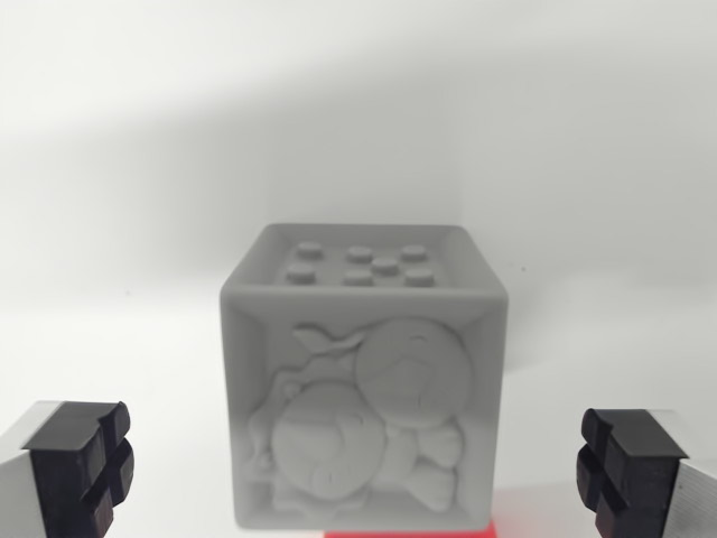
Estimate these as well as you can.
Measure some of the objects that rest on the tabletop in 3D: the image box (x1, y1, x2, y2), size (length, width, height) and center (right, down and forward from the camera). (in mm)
gray toy block: [221, 224, 508, 531], [54, 54, 54], [2, 21, 138] mm

